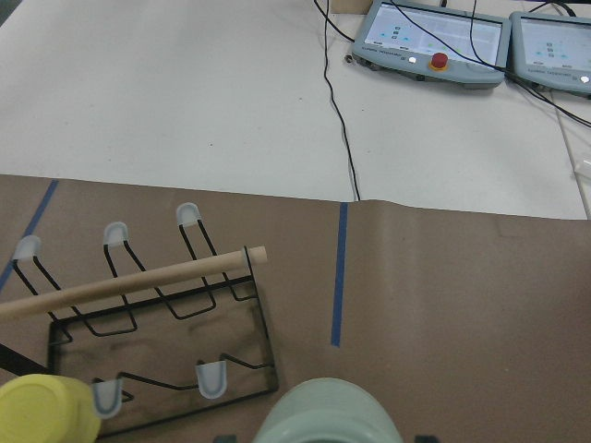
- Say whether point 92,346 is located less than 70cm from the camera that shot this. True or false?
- true
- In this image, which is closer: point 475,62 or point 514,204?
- point 514,204
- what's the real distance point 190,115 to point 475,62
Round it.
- about 56cm
